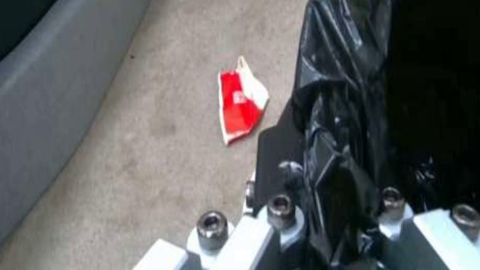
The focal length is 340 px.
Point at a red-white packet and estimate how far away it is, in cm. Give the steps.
Location: (244, 95)
Opposite edges: (219, 101), (268, 98)
Size in the image = √((268 - 219)² + (101 - 98)²) = 49 px
Physical size ≈ 9.8 cm
Distance from the camera = focal length · physical size / size in the image = 340 · 9.8 / 49 = 68.0 cm
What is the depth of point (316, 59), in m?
0.122
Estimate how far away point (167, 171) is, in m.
0.616
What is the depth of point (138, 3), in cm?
90.1
